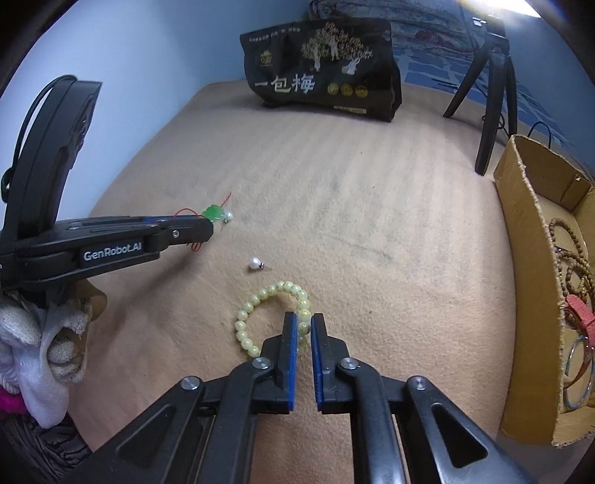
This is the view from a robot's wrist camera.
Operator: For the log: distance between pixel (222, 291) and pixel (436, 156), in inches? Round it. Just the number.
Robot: 10
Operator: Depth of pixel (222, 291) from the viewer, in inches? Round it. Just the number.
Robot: 7
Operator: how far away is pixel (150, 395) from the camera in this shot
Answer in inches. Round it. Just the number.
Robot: 6
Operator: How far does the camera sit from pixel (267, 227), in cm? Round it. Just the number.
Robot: 20
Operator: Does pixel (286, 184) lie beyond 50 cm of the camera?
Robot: no
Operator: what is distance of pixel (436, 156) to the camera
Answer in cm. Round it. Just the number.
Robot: 21
